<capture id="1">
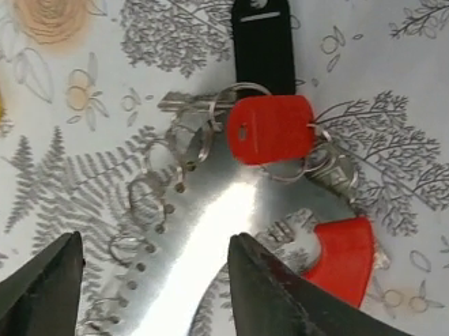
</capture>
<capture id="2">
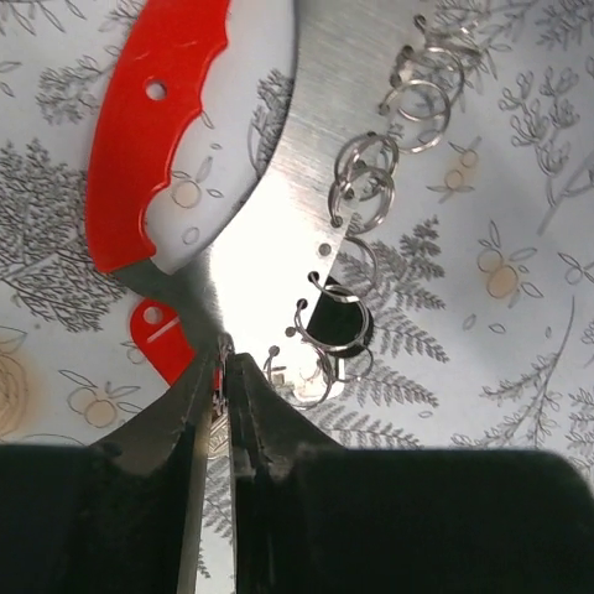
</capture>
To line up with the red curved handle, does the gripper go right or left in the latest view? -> left
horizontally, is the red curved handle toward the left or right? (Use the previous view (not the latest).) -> right
